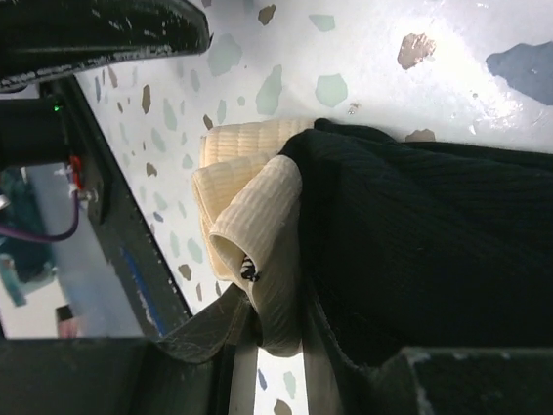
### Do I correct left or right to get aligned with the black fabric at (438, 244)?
Right.

